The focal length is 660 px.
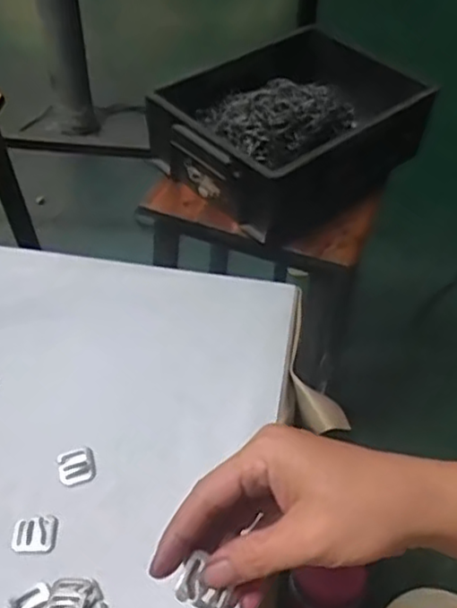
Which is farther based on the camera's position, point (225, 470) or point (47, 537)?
point (47, 537)

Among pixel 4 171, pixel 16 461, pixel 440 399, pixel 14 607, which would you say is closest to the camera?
pixel 14 607

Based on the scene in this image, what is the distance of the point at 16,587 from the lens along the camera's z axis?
403 mm

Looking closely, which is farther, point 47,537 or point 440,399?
point 440,399

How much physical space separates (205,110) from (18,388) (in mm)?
544

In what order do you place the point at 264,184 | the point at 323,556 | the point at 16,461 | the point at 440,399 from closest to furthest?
1. the point at 323,556
2. the point at 16,461
3. the point at 264,184
4. the point at 440,399

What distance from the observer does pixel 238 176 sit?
79.2 centimetres

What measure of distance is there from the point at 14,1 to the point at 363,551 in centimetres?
179.1

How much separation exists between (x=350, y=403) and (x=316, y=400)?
3.637 ft

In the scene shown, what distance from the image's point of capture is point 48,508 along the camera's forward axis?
1.428ft

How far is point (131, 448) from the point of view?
472 mm

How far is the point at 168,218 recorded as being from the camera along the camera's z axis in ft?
2.92

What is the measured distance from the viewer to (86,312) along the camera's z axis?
0.56m

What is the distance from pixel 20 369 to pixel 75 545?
0.15 meters

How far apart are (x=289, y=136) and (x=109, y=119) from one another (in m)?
1.35

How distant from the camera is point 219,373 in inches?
20.44

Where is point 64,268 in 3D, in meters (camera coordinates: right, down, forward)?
(-0.144, -0.032, 0.587)

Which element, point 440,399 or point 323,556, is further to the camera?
point 440,399

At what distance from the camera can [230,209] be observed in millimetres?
848

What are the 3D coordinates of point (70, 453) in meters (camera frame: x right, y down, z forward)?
(-0.110, 0.104, 0.462)

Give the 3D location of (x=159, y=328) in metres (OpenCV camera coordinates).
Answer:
(-0.057, 0.020, 0.550)

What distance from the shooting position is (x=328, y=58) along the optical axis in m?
0.98

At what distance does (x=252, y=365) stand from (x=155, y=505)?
13.4 cm
